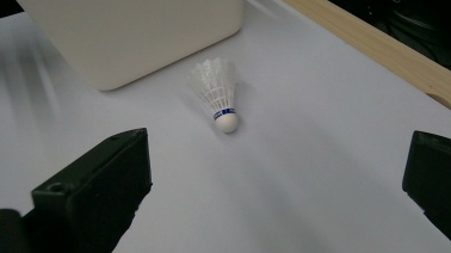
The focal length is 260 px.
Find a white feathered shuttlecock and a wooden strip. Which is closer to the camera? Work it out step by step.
White feathered shuttlecock: at (217, 93), depth: about 29.2 cm
Wooden strip: at (380, 45), depth: about 42.0 cm
Depths: 29.2 < 42.0
Answer: white feathered shuttlecock
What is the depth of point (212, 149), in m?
0.289
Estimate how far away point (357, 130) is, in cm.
29.8
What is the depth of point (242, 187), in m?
0.262
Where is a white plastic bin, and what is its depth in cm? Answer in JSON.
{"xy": [128, 22], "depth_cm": 28.8}
